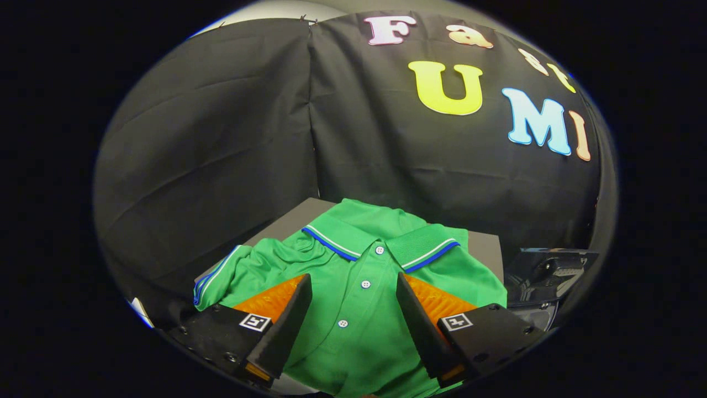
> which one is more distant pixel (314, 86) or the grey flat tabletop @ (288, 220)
Pixel (314, 86).
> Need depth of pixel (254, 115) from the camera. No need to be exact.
53 cm.
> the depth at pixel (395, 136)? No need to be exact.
73 cm.
